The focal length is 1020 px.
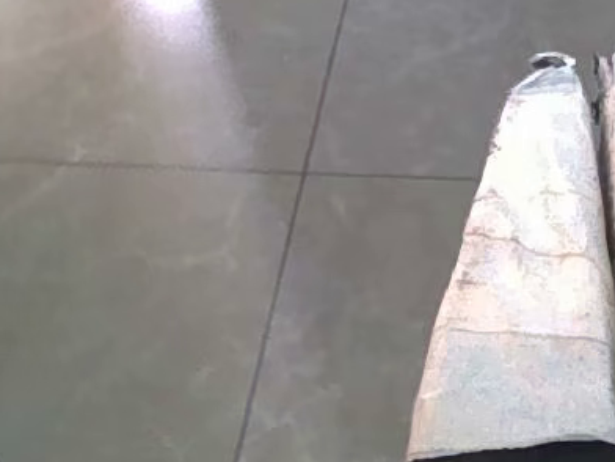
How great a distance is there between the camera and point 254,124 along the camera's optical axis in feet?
4.07

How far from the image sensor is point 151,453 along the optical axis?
0.93 meters

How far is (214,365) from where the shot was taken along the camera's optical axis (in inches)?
38.95

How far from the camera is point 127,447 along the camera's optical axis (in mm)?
934

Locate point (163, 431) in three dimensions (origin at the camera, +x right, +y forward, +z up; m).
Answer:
(-0.118, 0.944, -0.173)

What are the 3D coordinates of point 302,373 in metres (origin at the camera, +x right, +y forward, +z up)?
(0.000, 0.973, -0.130)

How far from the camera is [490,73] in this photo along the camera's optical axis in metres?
1.28

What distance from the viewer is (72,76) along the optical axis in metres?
1.33

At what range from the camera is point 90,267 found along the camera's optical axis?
3.574 feet

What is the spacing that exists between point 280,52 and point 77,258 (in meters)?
0.40

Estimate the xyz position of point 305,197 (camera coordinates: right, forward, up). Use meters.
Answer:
(0.003, 1.142, 0.037)

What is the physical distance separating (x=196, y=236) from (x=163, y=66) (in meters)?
0.32

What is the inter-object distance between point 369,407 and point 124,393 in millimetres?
220

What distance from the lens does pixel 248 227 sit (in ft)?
3.67

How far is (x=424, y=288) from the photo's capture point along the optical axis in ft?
3.39
